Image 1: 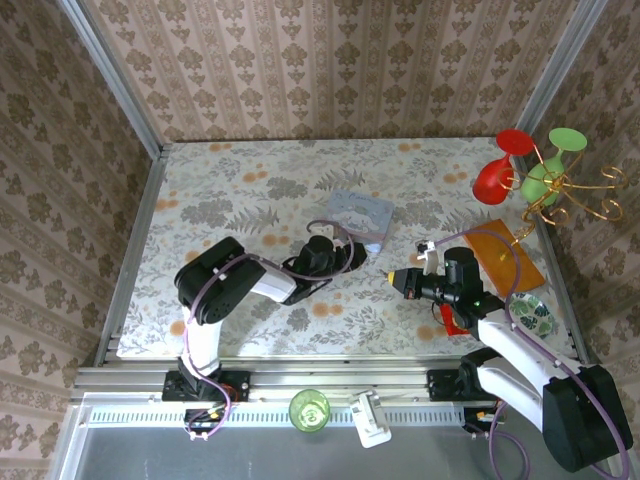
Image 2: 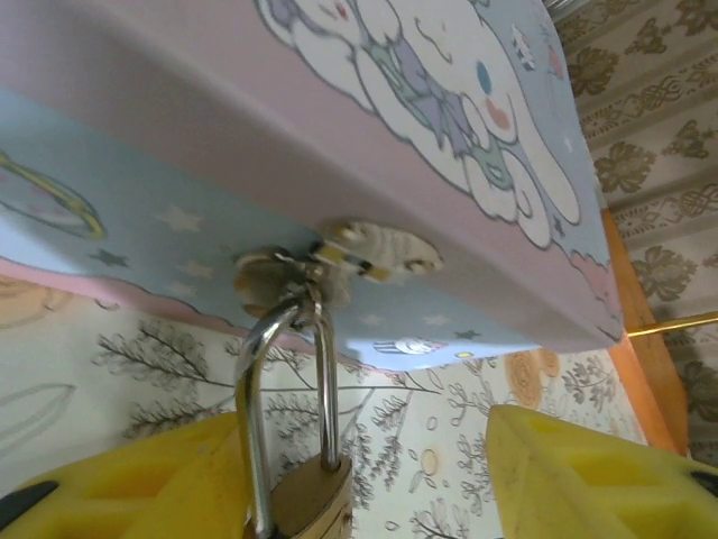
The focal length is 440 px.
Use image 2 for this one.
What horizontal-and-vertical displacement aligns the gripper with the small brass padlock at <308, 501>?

0.5 in to the left; 0.6 in down.

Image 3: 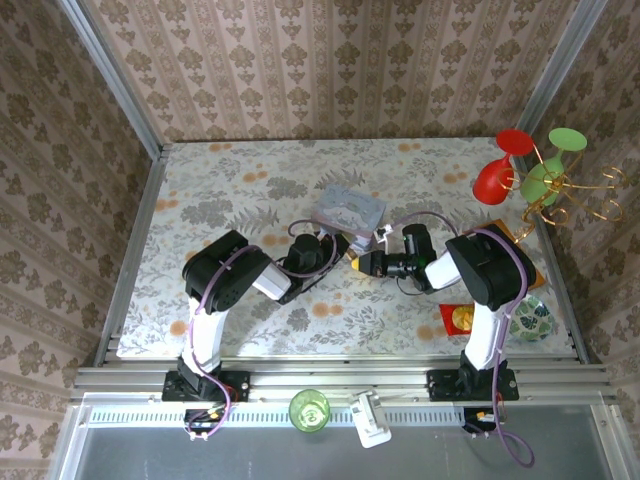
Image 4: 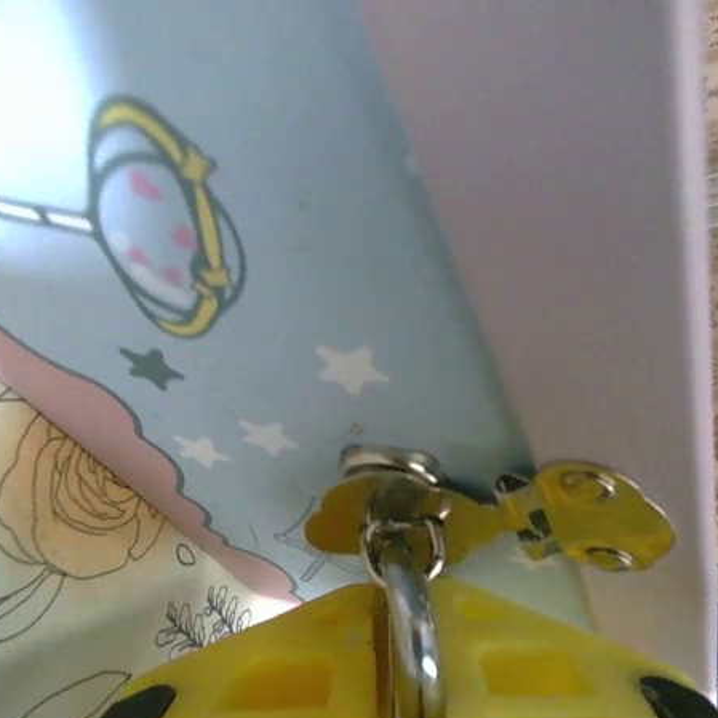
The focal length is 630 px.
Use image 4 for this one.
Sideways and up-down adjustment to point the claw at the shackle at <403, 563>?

0.0 in to the left; 0.8 in up.

